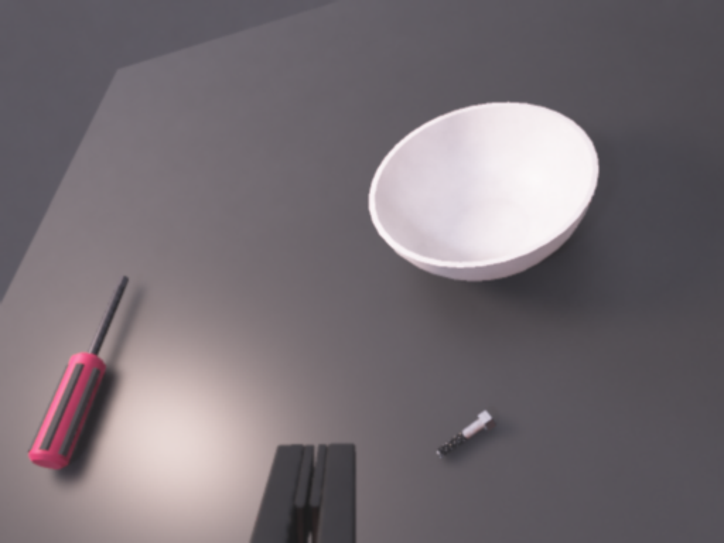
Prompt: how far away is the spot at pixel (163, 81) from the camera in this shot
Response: about 68.3cm

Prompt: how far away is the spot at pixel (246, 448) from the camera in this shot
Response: about 35.4cm

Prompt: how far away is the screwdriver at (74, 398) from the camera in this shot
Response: about 39.5cm

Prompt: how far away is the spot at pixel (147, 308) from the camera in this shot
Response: about 45.7cm

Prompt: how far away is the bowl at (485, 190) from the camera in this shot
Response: about 41.2cm

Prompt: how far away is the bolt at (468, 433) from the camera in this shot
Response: about 30.9cm

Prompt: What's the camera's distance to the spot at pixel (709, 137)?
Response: about 38.5cm

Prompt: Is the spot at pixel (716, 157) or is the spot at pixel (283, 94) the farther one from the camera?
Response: the spot at pixel (283, 94)

